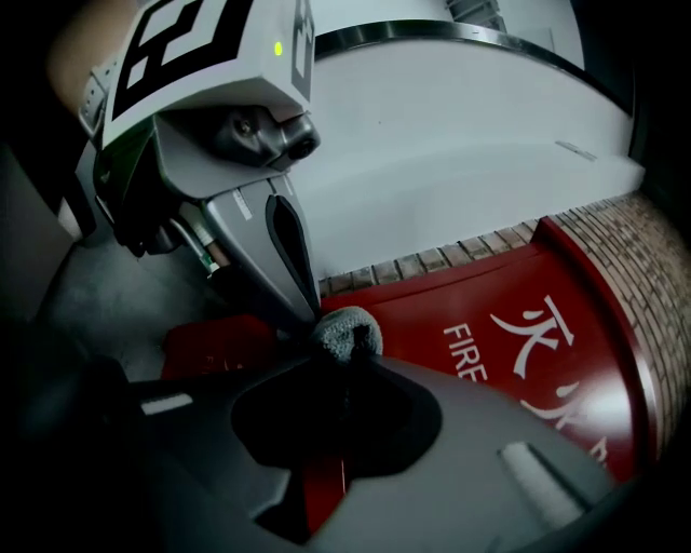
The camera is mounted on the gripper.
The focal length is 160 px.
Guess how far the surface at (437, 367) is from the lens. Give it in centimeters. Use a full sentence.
The estimated depth of the surface at (437, 367) from the camera is 8.4 cm.
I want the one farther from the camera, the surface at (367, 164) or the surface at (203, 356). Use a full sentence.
Between the surface at (203, 356) and the surface at (367, 164), the one that lies farther from the camera is the surface at (367, 164).
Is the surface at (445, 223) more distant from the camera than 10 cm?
Yep.
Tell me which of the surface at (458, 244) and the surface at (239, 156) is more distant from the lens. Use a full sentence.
Ranking the surface at (458, 244) and the surface at (239, 156) by depth, the farther comes out as the surface at (458, 244).
